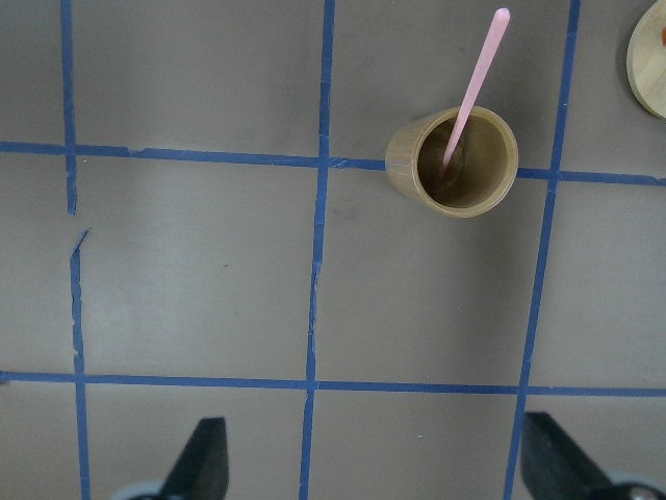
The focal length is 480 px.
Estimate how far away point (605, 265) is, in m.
0.518
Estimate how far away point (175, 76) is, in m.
0.459
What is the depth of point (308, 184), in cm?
48.6
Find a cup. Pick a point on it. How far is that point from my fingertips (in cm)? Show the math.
Where the fingertips would meet: pixel (370, 424), depth ≈ 16.0 cm
Cup: pixel (480, 176), depth ≈ 42.5 cm
Forward = object depth − fingertip depth = 42.5 − 16.0 = 26.5 cm
Right of the fingertips ≈ 11.5 cm
Down from the fingertips ≈ -12.2 cm
Distance = √(forward² + right² + down²) = √(26.5² + 11.5² + (-12.2)²) = 31.4 cm
